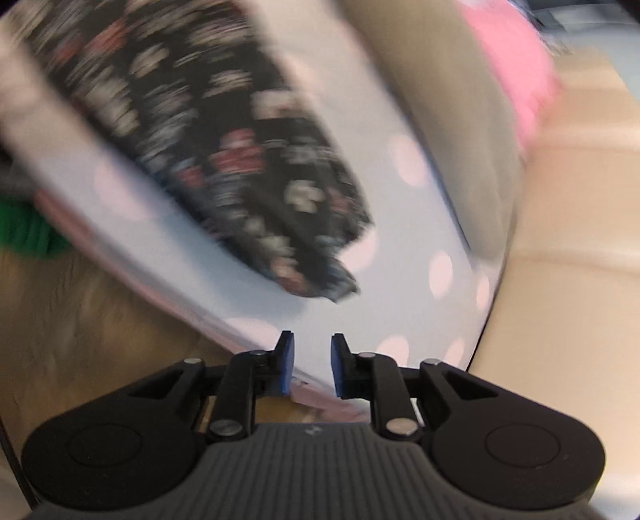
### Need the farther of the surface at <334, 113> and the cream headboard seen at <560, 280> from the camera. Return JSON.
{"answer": "cream headboard seen at <560, 280>"}

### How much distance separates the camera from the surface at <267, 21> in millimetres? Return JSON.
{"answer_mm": 224}

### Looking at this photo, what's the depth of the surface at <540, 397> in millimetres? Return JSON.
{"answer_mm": 390}

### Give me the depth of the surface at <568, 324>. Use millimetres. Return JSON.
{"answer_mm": 420}

